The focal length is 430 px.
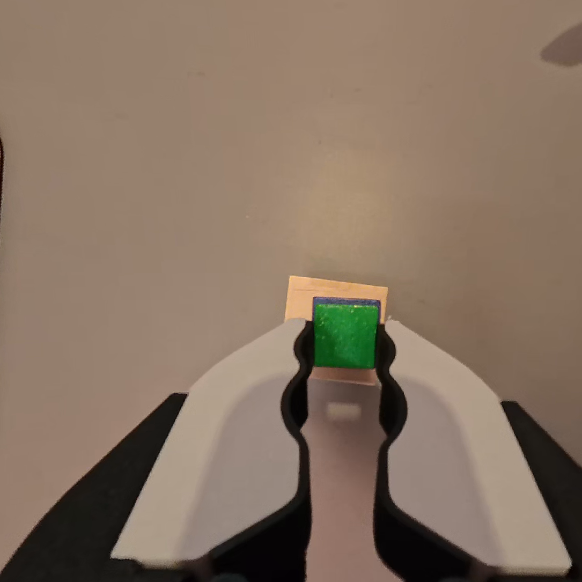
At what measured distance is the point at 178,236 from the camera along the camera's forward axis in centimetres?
28.3

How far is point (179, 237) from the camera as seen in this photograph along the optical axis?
0.928 ft

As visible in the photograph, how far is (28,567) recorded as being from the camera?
2.40 inches

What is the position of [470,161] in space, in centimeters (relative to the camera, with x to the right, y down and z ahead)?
(11.1, -7.6, 26.5)

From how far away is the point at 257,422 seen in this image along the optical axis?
0.279ft

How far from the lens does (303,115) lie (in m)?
0.28

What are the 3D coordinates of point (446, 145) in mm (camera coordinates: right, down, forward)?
(96, -85, 268)

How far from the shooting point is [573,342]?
9.75 inches

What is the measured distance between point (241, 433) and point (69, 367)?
23.9 cm

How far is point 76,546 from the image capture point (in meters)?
0.06

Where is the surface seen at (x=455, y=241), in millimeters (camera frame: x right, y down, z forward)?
(103, -28, 262)

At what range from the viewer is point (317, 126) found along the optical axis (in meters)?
0.28

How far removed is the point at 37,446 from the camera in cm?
28.3
